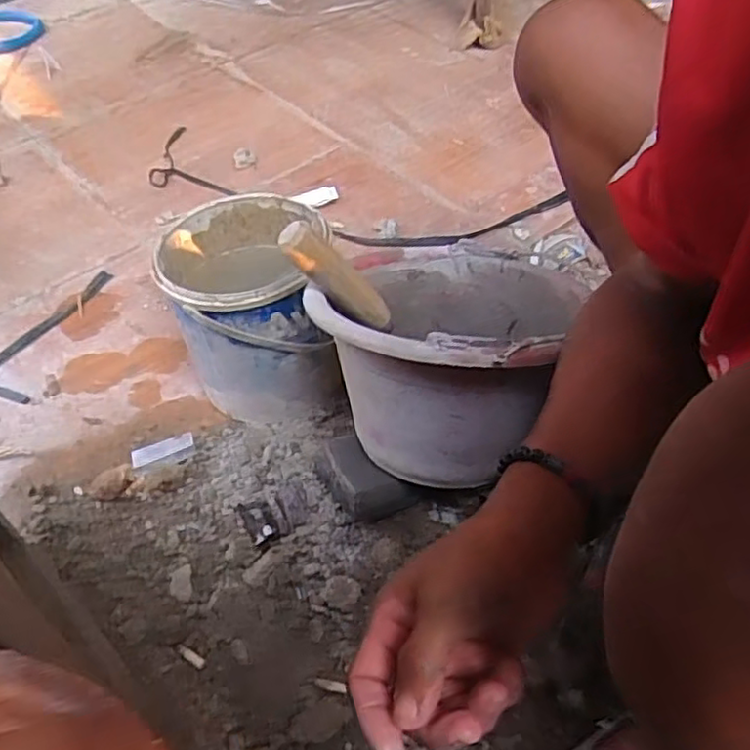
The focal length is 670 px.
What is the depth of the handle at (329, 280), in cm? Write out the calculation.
Edges: (286, 227), (388, 330)
Real size ≈ 12.4 cm
Size in pixels = sqrt((388 - 286)^2 + (330 - 227)^2) = 145 px
Distance from the camera = focal length * real size / size in pixels = 670 * 12.4 / 145 = 57.3 cm
